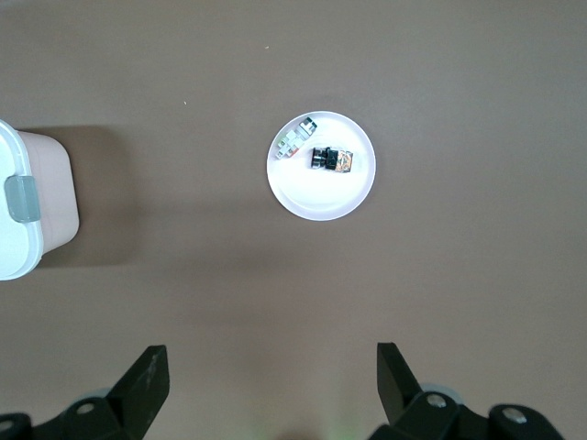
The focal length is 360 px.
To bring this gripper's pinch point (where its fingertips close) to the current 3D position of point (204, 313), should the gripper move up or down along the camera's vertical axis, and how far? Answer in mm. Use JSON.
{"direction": "down", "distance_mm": 118}

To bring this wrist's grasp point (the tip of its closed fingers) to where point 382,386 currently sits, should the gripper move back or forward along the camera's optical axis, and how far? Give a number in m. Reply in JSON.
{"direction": "back", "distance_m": 0.026}

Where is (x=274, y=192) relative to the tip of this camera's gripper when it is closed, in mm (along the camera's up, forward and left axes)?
(109, 452, 25)

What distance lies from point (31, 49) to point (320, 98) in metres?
0.50

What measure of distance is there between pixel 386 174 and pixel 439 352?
0.36m

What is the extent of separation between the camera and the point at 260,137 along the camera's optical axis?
24.25 inches

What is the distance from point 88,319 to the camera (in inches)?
27.32

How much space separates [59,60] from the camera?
0.61 m

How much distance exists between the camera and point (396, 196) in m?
0.62

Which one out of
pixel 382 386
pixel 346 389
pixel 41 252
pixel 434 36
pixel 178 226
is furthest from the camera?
pixel 346 389

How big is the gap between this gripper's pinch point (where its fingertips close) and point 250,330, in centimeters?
54.5

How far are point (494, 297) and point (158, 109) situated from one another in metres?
0.69

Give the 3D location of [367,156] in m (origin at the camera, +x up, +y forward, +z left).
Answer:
(0.111, 0.604, -0.122)

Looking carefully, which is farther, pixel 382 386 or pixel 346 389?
pixel 346 389

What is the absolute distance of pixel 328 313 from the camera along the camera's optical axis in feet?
2.19

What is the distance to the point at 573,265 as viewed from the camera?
2.067 feet

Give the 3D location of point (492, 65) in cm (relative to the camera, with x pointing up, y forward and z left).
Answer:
(25.6, 57.7, -32.2)

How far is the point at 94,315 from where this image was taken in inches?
27.24

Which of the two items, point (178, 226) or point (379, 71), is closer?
point (379, 71)

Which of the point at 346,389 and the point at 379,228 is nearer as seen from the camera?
the point at 379,228

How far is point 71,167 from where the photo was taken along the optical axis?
0.64 metres

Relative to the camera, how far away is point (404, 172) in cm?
61.5

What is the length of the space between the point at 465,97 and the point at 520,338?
1.493 feet

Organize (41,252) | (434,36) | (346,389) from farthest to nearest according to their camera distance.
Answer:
1. (346,389)
2. (434,36)
3. (41,252)

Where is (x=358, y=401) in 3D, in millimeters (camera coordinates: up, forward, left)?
(-356, 699, -124)

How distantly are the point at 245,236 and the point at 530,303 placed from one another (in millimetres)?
539

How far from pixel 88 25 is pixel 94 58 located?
52 mm
